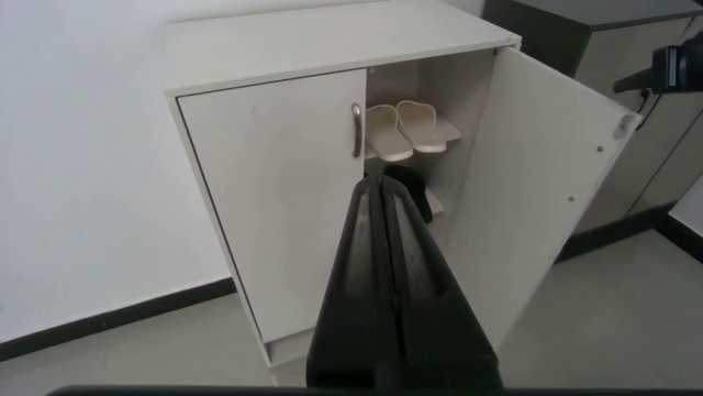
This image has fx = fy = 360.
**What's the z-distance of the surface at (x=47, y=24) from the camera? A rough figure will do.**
53 cm

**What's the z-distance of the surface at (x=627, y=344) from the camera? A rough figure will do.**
98 cm

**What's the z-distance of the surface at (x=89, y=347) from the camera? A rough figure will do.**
91 cm

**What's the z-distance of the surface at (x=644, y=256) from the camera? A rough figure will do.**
117 cm

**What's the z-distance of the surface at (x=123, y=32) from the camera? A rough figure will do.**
57 cm

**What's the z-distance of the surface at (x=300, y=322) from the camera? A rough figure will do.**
78 cm

